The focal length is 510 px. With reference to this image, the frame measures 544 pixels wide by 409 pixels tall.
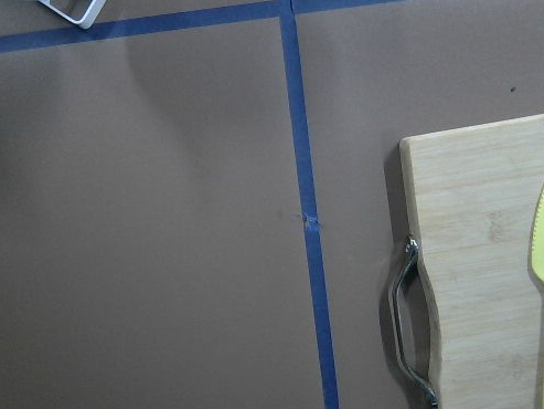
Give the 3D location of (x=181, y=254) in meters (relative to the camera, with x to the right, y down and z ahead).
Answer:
(-0.057, 0.032, 0.323)

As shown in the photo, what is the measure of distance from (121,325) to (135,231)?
61mm

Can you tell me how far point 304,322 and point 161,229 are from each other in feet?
0.36

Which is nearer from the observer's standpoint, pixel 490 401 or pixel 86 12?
pixel 86 12

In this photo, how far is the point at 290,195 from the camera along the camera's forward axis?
12.78 inches

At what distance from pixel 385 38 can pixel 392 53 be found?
0.034 feet

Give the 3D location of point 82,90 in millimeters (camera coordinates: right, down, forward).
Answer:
(-116, -70, 312)

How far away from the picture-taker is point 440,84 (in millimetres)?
325

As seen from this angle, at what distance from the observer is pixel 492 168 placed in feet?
1.03

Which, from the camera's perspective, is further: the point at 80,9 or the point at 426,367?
the point at 426,367

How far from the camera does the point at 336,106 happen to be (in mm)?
323

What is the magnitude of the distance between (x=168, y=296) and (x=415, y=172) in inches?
6.77

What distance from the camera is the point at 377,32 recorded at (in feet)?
1.05

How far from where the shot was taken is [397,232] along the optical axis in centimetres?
33.0

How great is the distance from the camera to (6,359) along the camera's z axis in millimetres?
320

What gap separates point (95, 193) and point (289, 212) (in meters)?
0.12

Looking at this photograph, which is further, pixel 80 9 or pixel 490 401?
pixel 490 401

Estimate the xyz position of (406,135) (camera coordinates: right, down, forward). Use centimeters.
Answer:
(8.4, -4.3, 32.6)

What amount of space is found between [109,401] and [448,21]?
322 millimetres

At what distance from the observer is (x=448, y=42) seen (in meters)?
0.32

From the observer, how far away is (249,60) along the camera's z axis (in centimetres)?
31.8
